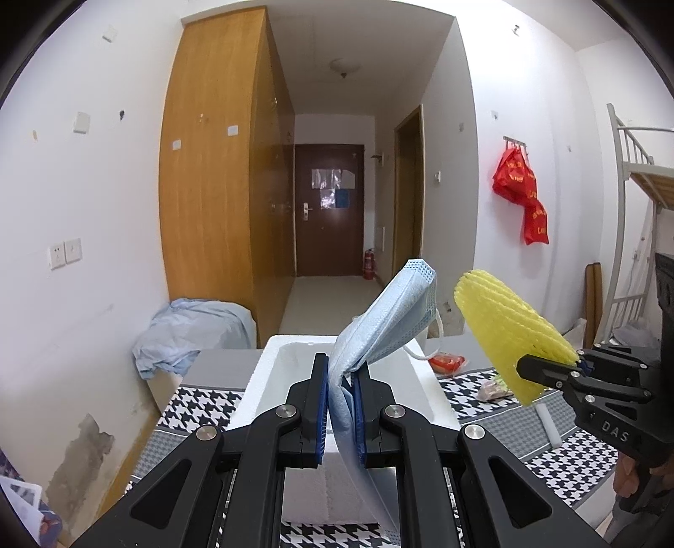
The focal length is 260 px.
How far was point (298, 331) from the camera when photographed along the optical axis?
2311 mm

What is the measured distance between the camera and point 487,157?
1173 mm

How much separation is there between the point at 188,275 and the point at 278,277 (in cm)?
101.0

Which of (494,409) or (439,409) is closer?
(439,409)

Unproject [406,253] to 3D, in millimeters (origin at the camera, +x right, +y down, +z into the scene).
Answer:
(768, -449, 2865)

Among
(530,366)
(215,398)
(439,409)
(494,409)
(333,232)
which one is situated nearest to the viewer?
(530,366)

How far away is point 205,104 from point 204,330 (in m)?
1.274

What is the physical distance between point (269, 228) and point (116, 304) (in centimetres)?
125.5

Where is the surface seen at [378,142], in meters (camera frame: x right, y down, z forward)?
(0.568, -2.149, 3.239)

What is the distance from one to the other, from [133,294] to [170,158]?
2.619 feet

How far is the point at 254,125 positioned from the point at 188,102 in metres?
0.471

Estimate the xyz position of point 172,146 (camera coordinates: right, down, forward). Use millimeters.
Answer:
(-977, -855, 1105)

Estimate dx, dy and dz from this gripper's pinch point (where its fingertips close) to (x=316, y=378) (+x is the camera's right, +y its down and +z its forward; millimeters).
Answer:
(-9, -1, -32)

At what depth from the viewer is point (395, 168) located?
263.5cm

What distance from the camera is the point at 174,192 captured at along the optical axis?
1.201 metres

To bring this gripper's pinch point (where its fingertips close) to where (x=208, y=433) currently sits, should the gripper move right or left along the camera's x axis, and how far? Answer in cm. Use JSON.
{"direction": "left", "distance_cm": 4.0}

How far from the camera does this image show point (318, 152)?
3.463m

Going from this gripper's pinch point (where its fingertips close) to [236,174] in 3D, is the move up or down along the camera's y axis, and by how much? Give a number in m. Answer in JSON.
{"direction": "up", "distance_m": 0.673}

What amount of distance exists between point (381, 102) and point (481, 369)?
3552 mm

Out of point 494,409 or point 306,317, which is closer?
point 494,409

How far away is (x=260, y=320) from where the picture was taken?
1561mm

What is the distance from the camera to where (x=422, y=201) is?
2.074 metres

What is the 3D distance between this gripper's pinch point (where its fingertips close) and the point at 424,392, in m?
0.126

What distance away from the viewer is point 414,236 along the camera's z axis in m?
2.597

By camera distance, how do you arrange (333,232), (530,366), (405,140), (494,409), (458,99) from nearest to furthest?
(530,366), (494,409), (458,99), (405,140), (333,232)

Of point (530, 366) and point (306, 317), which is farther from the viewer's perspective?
point (306, 317)

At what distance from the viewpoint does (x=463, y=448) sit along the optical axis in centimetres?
6.2
